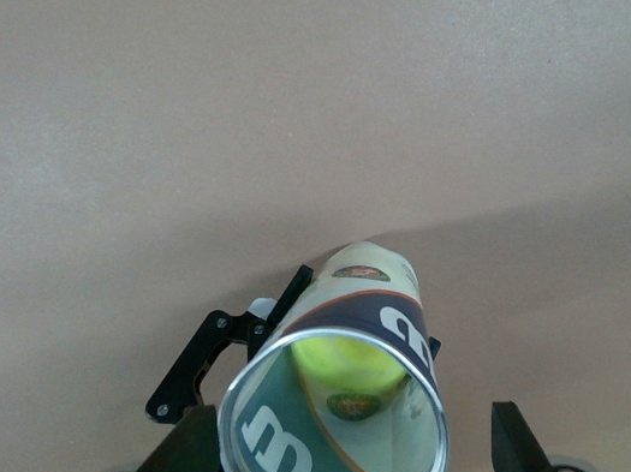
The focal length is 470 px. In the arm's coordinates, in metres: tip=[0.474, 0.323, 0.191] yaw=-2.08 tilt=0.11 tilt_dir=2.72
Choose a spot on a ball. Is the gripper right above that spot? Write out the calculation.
Ball: at (349, 360)
Going straight down, the gripper lands at: (360, 342)
Error right in the picture ~ -0.006 m
Error up in the picture ~ -0.010 m
Picture right, in the arm's axes = (cos(yaw), sin(yaw)) = (cos(-2.08), sin(-2.08)) = (-0.487, -0.873)
Picture up, in the arm's axes = (-sin(yaw), cos(yaw)) = (0.873, -0.487)
Move = error right * picture right + error up * picture up = -0.006 * (-0.487, -0.873) + (-0.010) * (0.873, -0.487) = (-0.006, 0.010) m
New position = tip + move = (0.474, 0.323) + (-0.006, 0.010) = (0.468, 0.333) m
Length of the move = sqrt((-0.006)**2 + 0.010**2) = 0.012 m
Lined up (within 0.02 m)? 0.012 < 0.02, so yes
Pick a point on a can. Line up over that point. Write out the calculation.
Can: at (361, 311)
Going straight down, the gripper lands at: (360, 342)
Error right in the picture ~ 0.003 m
Error up in the picture ~ 0.032 m
Picture right, in the arm's axes = (cos(yaw), sin(yaw)) = (cos(-2.08), sin(-2.08)) = (-0.487, -0.873)
Picture up, in the arm's axes = (-sin(yaw), cos(yaw)) = (0.873, -0.487)
Move = error right * picture right + error up * picture up = 0.003 * (-0.487, -0.873) + 0.032 * (0.873, -0.487) = (0.026, -0.018) m
New position = tip + move = (0.474, 0.323) + (0.026, -0.018) = (0.500, 0.305) m
Length of the move = sqrt(0.026**2 + (-0.018)**2) = 0.032 m
Lined up before moving (within 0.02 m)? 0.032 >= 0.02, so no
